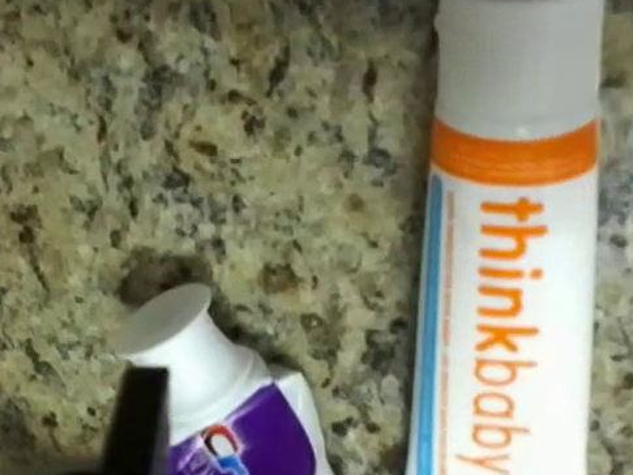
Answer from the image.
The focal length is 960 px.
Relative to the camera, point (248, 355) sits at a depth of 26.5 cm.
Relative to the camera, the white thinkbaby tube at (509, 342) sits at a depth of 23.7 cm.
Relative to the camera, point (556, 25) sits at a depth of 20.0 cm.
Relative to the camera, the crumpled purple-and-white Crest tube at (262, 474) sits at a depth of 25.8 cm.
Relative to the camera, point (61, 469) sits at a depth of 31.9 cm.
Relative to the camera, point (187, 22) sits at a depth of 24.8 cm.
